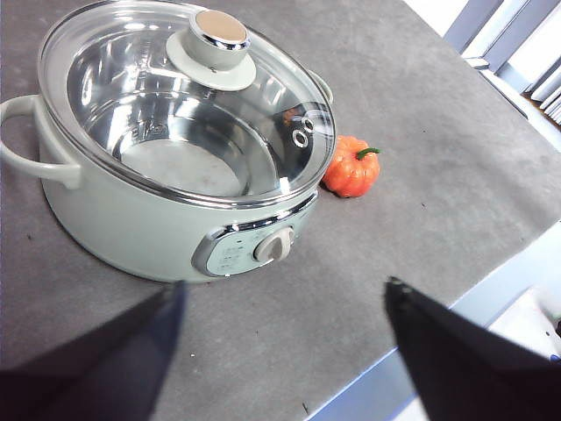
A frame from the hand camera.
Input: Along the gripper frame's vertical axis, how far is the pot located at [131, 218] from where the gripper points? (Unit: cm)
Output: 3.3 centimeters down
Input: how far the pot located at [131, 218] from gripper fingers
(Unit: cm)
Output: around 18.8 centimeters
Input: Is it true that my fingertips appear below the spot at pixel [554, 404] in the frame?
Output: no
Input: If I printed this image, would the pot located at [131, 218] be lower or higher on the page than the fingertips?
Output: higher
